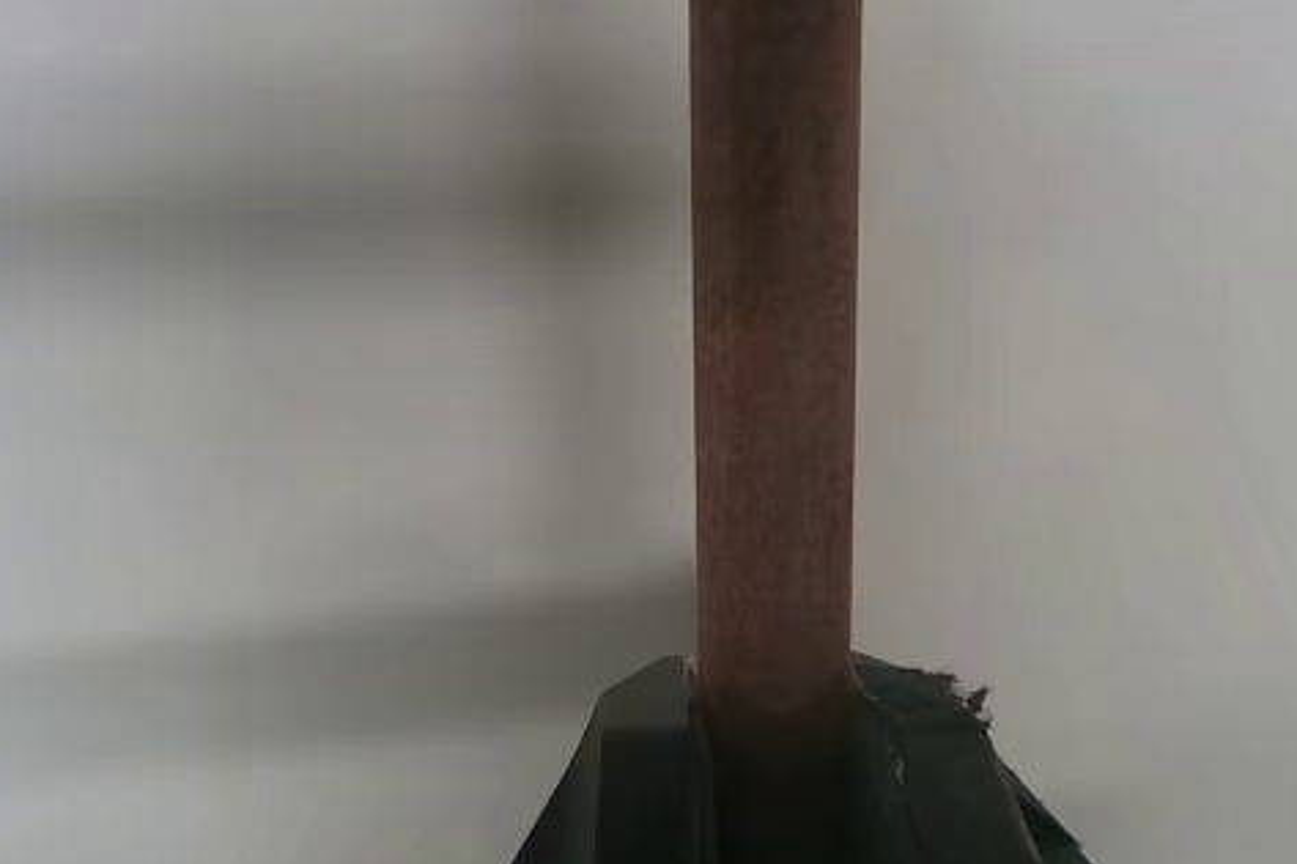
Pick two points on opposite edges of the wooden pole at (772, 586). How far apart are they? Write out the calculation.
Actual span ≈ 1.2 cm
Edges: (697, 586), (851, 586)
Apparent span = 851 − 697 = 154 px
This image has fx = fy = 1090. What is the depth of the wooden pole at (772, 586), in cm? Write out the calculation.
Depth = focal length × actual span ÷ apparent span = 1090 × 1.2 ÷ 154 = 8.5 cm
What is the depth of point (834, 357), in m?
0.080
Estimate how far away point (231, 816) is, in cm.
12.5
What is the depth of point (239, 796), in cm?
12.5
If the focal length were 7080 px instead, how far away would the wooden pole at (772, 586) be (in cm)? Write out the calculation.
Depth = focal length × actual span ÷ apparent span = 7080 × 1.2 ÷ 154 = 55.2 cm
